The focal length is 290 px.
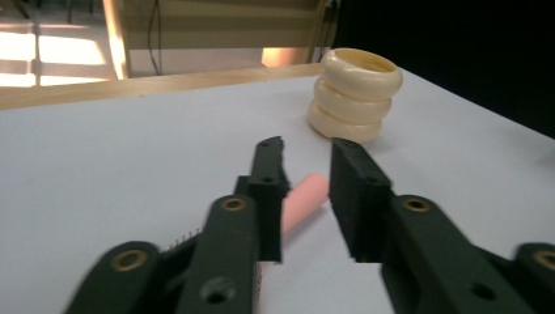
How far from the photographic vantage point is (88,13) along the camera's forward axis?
2.695m

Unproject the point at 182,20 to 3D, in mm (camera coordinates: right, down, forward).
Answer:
(-470, -678, 1397)

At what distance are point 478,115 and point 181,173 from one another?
543 mm

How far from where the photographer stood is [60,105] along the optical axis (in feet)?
1.098

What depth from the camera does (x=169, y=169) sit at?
0.282m

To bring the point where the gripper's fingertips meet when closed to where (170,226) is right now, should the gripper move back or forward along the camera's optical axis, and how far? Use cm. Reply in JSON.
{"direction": "forward", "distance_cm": 11.9}

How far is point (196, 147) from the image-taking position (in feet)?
1.044

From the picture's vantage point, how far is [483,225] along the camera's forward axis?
0.974 ft

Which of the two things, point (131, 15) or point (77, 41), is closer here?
point (131, 15)

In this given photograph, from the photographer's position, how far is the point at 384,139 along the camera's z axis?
406 mm

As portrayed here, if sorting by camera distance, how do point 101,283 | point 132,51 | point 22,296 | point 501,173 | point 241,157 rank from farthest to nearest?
point 132,51, point 501,173, point 241,157, point 22,296, point 101,283

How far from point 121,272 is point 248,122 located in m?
0.330

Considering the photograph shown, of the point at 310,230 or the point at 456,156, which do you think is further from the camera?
the point at 456,156

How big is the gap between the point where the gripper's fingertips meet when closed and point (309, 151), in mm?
240

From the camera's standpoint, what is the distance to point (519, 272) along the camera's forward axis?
6.1 cm

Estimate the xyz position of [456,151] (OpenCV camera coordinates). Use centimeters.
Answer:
(26.2, -0.9, 41.5)

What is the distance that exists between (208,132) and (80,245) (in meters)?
0.177

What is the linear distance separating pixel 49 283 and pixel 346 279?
0.205 m

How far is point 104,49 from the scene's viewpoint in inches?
84.53

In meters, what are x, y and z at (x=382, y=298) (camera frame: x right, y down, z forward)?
(0.079, 0.107, 0.213)

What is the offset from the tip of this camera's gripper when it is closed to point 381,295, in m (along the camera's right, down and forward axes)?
(0.069, 0.103, 0.104)

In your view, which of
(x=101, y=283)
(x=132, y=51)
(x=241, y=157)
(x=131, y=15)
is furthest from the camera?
(x=132, y=51)

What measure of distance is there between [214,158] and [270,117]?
0.123 metres

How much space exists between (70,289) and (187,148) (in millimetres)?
166

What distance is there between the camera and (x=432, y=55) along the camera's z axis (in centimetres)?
101.2

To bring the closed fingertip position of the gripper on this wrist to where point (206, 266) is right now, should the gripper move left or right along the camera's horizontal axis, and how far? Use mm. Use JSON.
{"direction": "left", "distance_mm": 24}
